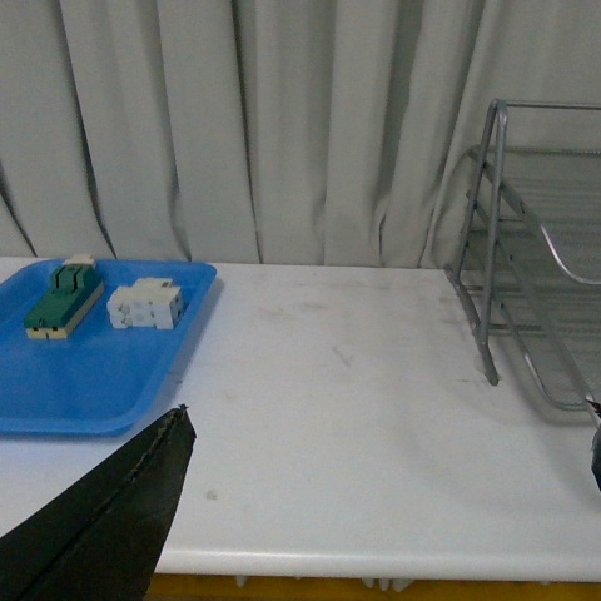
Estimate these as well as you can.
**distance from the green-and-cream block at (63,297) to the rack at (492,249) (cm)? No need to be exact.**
around 49 cm

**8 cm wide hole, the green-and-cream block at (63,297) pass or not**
yes

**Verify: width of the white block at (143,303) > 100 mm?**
no

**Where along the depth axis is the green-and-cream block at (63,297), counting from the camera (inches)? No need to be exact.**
around 23 in

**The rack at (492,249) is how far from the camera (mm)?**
around 514 mm

